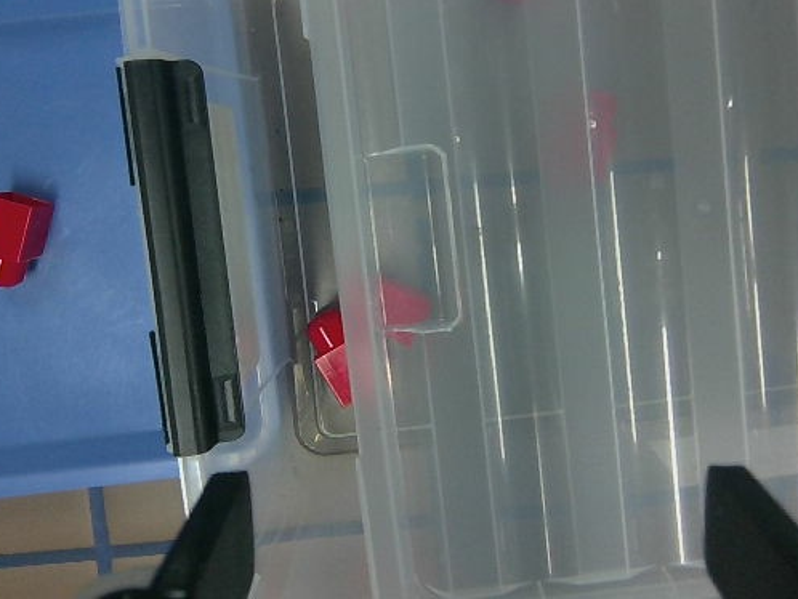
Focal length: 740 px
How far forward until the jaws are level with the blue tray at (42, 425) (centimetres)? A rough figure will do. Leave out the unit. 32
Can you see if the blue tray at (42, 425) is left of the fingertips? yes
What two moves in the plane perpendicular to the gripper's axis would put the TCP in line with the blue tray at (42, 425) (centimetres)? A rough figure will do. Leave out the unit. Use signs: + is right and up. -26, -12
